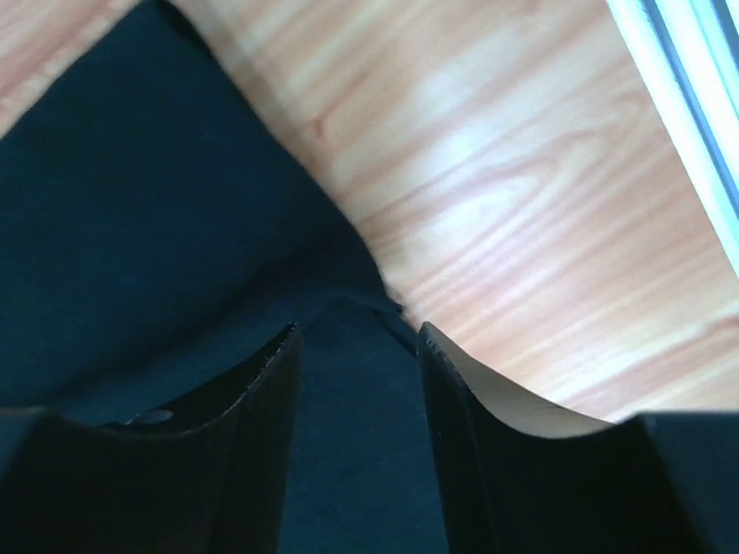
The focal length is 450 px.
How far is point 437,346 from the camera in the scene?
12.2 cm

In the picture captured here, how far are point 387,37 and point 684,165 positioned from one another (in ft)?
0.396

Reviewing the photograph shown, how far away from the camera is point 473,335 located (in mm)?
196

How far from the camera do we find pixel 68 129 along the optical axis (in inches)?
6.17

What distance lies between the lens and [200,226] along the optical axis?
0.173 metres

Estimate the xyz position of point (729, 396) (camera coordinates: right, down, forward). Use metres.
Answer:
(0.173, 0.058, 0.210)

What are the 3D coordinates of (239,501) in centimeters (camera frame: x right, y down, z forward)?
(-2.2, 4.0, 7.8)

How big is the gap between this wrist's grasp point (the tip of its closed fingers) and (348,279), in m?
0.033

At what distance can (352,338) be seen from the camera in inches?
7.57

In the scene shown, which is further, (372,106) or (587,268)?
(587,268)

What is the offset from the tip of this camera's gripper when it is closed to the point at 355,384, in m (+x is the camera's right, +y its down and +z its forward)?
(-0.003, 0.030, 0.054)

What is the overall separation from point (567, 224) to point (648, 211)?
1.25 inches

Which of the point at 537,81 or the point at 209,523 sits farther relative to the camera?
the point at 537,81

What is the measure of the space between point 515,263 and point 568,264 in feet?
0.072

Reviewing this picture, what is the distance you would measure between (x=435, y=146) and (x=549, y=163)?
4.3 cm

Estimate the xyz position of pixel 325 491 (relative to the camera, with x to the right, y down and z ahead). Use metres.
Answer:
(-0.020, 0.111, 0.229)

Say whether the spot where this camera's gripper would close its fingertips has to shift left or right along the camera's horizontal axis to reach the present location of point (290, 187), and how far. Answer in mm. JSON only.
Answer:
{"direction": "left", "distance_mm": 26}

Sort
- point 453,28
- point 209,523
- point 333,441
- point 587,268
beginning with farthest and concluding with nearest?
point 333,441, point 587,268, point 453,28, point 209,523

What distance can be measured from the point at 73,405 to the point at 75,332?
0.035 meters

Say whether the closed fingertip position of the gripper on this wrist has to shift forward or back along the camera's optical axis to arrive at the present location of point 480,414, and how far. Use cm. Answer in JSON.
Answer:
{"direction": "back", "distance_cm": 7.2}

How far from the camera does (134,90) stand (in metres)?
0.152

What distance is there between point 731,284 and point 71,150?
26.7 cm

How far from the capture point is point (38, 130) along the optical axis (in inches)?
6.17

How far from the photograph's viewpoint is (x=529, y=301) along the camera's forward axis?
7.46 inches

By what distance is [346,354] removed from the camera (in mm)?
196

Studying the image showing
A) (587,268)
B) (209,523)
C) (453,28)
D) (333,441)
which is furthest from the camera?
(333,441)
